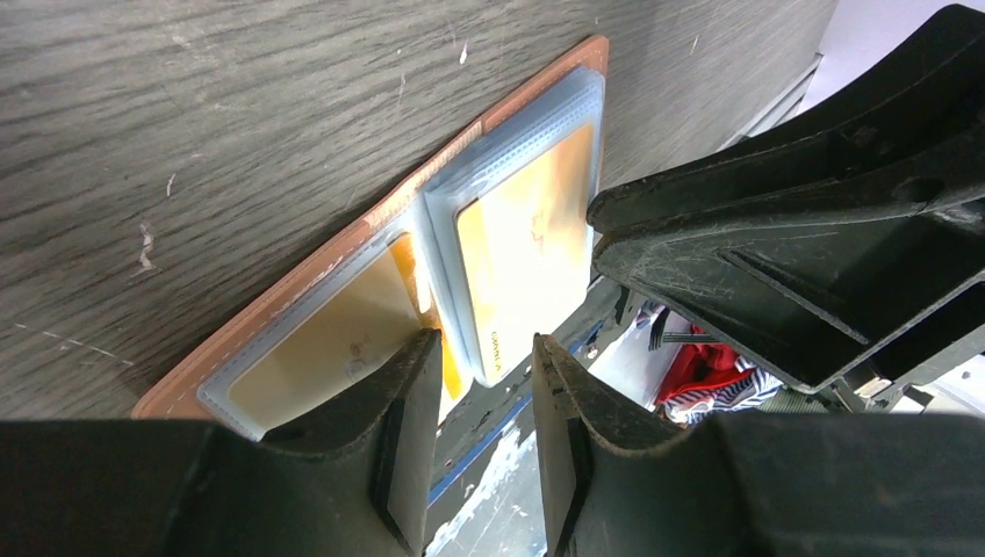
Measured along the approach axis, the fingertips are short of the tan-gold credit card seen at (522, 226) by 25 mm.
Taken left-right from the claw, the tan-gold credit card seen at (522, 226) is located 11 mm to the right.
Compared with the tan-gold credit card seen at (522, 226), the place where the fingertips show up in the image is lower.
